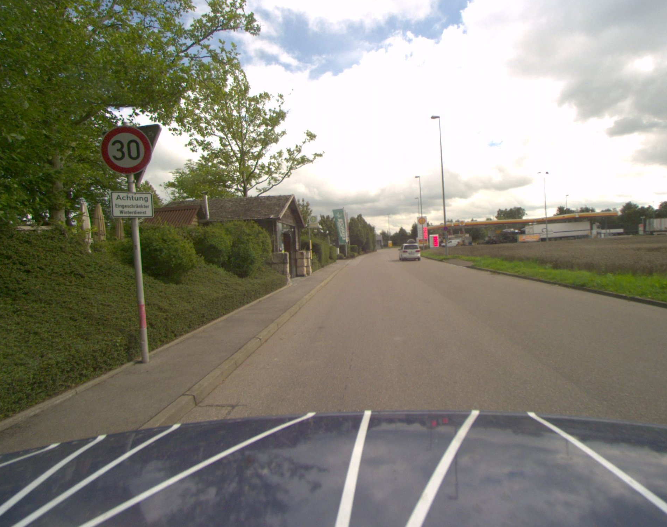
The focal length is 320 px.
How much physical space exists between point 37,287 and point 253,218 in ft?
26.7

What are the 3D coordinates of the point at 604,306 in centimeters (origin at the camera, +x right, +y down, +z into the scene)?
(641, 102, 687)

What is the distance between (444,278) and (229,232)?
9545 mm

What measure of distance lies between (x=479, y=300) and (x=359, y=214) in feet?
164

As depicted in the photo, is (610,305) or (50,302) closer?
(50,302)

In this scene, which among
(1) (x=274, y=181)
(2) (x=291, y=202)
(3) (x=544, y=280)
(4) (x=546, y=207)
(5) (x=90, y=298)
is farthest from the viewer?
(4) (x=546, y=207)

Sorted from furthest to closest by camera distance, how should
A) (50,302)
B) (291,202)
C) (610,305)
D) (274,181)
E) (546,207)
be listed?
1. (546,207)
2. (274,181)
3. (291,202)
4. (610,305)
5. (50,302)

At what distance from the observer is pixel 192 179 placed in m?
19.7

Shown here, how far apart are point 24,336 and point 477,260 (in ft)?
68.7

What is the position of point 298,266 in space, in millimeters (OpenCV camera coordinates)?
(-1648, 149, 16259)

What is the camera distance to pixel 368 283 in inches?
530

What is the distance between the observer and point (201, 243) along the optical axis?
329 inches

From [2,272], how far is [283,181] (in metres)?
19.5

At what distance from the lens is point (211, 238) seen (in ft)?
27.7

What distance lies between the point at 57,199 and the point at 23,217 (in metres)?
1.31

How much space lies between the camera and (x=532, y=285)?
10573 millimetres

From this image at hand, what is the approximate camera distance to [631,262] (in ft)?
31.1

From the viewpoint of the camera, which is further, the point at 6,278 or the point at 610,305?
the point at 610,305

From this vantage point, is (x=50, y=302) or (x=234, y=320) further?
(x=234, y=320)

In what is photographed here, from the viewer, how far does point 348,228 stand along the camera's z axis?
4488 centimetres

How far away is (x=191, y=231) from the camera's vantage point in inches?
367

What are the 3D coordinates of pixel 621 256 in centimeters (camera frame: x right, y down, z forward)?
(1176, -28, 1173)

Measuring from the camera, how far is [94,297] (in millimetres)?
4928
